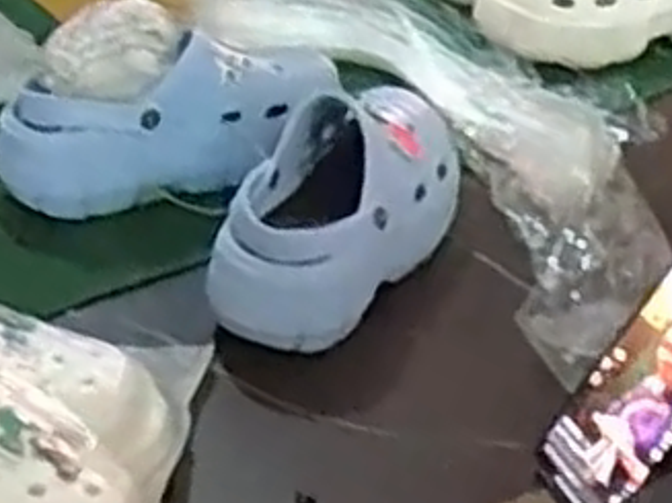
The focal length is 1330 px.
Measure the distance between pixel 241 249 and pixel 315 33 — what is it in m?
0.387

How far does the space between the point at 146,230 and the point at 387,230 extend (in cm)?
20.5

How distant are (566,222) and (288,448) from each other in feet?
1.020

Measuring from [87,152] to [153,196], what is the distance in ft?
0.205

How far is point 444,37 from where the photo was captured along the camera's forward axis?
1184 millimetres

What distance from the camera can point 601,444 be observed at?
0.745 meters

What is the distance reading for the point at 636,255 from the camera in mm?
943

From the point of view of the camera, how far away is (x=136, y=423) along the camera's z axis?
0.708 m

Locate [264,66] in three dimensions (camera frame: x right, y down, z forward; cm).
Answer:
(-5.3, -13.5, 96.5)

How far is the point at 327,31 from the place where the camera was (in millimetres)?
1178

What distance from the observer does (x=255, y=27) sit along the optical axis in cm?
116.9

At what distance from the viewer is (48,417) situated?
638 millimetres

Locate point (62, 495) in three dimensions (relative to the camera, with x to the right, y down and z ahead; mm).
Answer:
(-126, 113, 616)

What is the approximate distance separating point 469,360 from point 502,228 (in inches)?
6.31

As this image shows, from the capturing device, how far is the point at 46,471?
2.034 feet

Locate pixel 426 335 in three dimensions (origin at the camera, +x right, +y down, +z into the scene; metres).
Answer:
(0.058, 0.054, 0.858)

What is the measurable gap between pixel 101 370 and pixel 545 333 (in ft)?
0.932

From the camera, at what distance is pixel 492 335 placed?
0.882 meters
